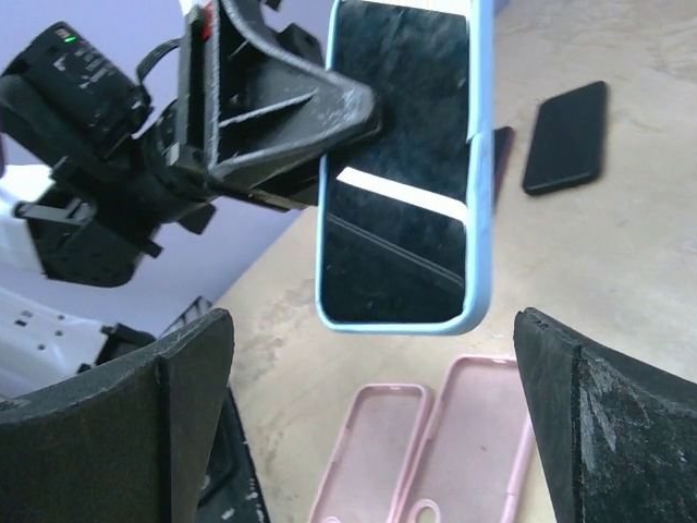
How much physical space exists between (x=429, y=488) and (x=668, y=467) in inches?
10.83

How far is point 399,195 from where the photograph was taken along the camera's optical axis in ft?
0.542

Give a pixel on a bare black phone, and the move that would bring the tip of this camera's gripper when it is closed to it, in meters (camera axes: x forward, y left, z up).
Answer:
[564, 137], offset (0.293, -0.200, 0.137)

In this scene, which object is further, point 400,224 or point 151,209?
point 151,209

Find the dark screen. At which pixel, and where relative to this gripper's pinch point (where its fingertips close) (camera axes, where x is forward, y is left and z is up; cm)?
[401, 163], offset (1.8, -1.1, 5.2)

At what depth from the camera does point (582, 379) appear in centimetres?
9.7

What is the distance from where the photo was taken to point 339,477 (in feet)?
1.216

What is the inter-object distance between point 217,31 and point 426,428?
0.946 ft

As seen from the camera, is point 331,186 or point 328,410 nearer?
point 331,186

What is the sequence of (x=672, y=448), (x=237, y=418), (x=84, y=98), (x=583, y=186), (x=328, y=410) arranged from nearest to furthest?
(x=672, y=448)
(x=84, y=98)
(x=583, y=186)
(x=328, y=410)
(x=237, y=418)

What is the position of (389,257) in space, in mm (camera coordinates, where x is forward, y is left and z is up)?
(164, -14, 1)

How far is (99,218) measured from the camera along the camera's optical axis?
0.992 ft

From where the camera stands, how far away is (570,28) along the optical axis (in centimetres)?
58.1

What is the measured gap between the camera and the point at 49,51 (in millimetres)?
250

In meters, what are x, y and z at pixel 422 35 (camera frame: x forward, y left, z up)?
(0.169, -0.027, 0.081)

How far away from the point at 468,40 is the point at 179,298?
2.359 ft

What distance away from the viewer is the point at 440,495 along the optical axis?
30.5cm

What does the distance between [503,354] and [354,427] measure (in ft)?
0.459

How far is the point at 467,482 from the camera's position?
0.298 meters
